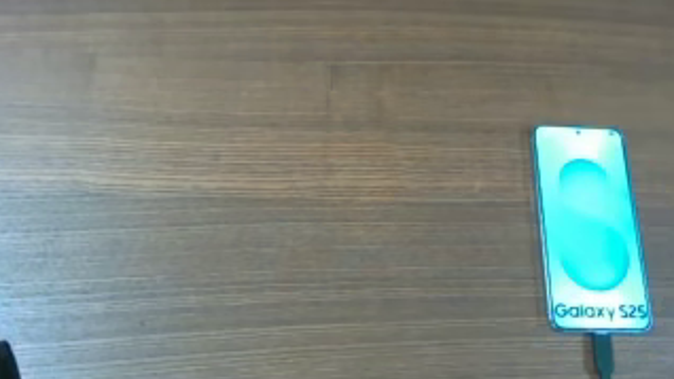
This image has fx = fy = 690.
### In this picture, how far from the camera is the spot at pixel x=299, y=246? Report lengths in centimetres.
44.9 centimetres

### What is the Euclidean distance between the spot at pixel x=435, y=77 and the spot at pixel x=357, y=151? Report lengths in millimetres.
85 millimetres

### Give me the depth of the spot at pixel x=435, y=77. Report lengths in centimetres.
50.0 centimetres

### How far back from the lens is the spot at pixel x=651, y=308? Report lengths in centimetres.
46.3 centimetres

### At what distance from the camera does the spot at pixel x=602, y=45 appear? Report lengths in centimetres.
52.7 centimetres

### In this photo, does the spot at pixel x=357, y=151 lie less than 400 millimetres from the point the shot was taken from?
no

